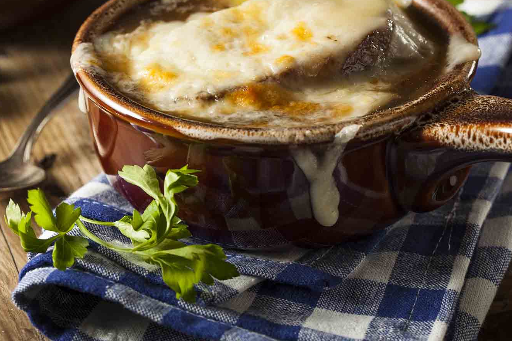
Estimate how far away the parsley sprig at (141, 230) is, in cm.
45.1
